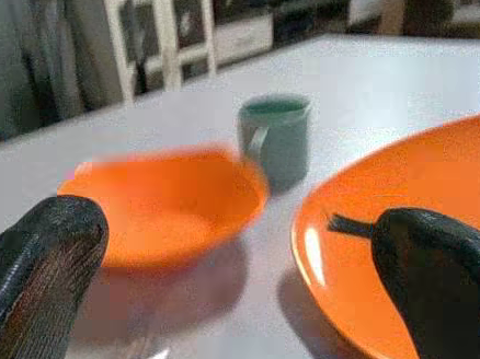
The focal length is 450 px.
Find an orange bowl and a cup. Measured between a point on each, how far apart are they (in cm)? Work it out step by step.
Orange bowl: at (173, 204), depth ≈ 44.2 cm
Cup: at (274, 119), depth ≈ 45.7 cm
Offset across the image ≈ 13.4 cm
Depth offset = 45.7 - 44.2 = 1.5 cm
Total distance = √(offset across the image² + depth offset²) = √(13.4² + 1.5²) = 13.5 cm
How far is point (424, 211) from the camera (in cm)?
8.9
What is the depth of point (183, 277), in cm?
35.2
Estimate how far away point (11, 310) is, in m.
0.06
